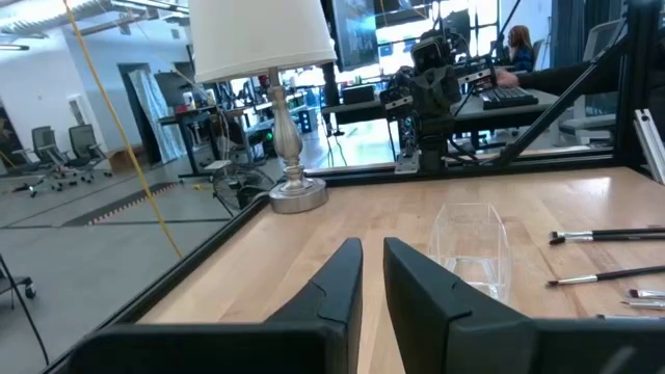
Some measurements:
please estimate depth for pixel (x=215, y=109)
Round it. about 163 in
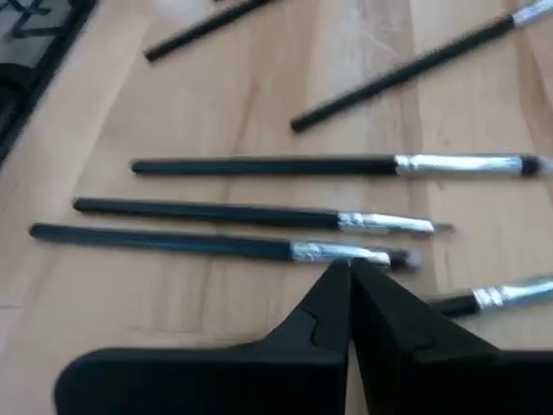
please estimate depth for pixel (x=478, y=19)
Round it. about 6 in
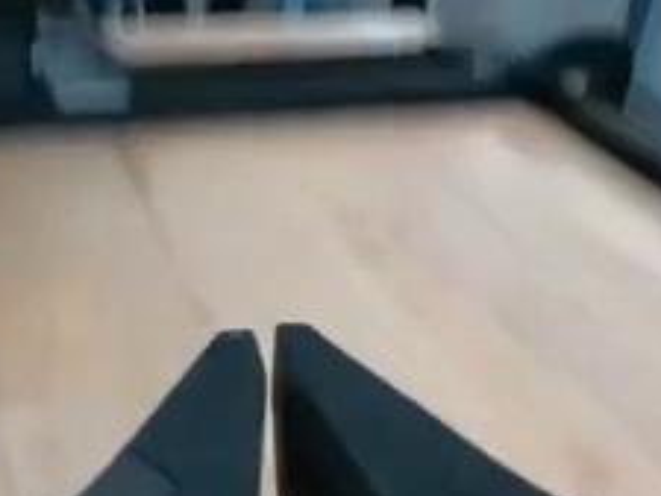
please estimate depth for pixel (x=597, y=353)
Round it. about 18 in
